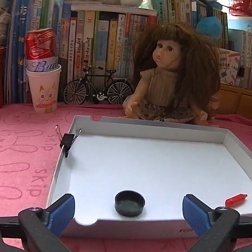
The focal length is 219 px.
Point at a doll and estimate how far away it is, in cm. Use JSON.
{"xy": [169, 77], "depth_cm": 43.8}
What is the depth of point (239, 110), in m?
0.57
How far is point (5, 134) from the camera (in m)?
0.35
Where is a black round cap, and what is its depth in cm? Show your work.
Pixel: (129, 203)
Edge pixels: (114, 203), (145, 203)
Span in the image = 145 - 114 = 31 px
Physical span: about 3.4 cm
Depth = focal length * physical span / span in the image = 219 * 3.4 / 31 = 24.0 cm
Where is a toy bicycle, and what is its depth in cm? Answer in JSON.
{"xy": [99, 89], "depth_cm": 52.2}
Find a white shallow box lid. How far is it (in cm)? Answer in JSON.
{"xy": [236, 143], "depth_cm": 37.5}
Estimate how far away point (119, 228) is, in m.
0.19
